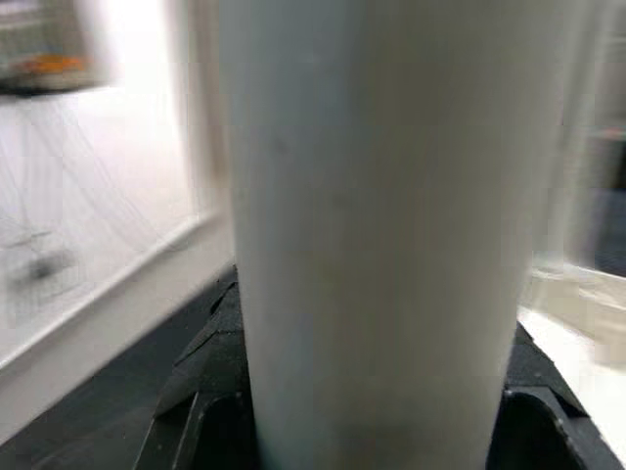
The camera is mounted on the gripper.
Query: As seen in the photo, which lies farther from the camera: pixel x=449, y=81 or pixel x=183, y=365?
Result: pixel x=183, y=365
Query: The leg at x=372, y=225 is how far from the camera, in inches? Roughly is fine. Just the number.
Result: 2
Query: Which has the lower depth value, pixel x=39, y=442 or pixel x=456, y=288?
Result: pixel x=456, y=288
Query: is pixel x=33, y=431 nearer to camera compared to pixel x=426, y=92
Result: No.
